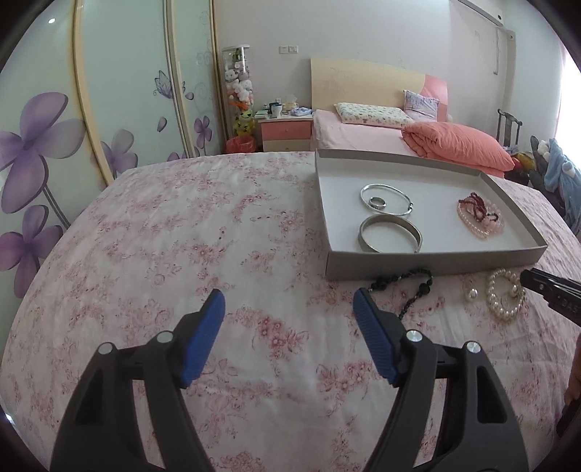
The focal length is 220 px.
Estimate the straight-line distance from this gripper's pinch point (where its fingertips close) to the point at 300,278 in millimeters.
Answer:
54

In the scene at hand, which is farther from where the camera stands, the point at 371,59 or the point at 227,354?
the point at 371,59

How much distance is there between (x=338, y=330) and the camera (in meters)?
0.15

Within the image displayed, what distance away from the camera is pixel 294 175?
12.58 inches

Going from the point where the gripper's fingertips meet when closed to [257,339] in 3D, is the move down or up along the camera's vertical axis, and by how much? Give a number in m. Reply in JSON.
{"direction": "down", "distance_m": 0.037}

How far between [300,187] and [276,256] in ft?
0.41

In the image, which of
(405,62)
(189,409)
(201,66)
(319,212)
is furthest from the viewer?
(405,62)

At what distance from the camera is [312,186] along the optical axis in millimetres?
293

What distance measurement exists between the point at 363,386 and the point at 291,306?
80mm

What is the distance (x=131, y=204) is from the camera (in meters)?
0.29

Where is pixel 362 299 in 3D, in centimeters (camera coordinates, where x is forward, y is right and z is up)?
(10.3, 3.6, -3.1)

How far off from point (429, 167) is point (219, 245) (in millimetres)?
338

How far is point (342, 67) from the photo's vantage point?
1.58 metres

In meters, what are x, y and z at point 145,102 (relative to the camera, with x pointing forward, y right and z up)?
(0.835, -0.760, 0.708)

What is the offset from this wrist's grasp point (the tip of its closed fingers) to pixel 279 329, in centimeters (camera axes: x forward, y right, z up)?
(2.0, -0.7, -3.2)

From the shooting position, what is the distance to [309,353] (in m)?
0.14

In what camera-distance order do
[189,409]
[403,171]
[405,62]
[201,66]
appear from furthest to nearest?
[405,62], [201,66], [403,171], [189,409]

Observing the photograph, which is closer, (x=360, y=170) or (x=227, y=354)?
(x=227, y=354)

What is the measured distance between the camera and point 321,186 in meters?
0.29

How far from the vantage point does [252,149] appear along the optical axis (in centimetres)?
182.5

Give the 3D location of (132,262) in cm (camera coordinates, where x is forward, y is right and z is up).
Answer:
(20.0, -17.2, -2.8)

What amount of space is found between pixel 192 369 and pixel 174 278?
141 mm

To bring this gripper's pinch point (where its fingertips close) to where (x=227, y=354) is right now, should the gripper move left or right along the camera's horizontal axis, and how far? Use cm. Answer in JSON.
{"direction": "left", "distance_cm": 4.3}

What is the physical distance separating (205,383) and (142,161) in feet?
3.78

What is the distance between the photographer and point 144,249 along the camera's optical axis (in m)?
0.21

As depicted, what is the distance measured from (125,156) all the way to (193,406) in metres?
1.07
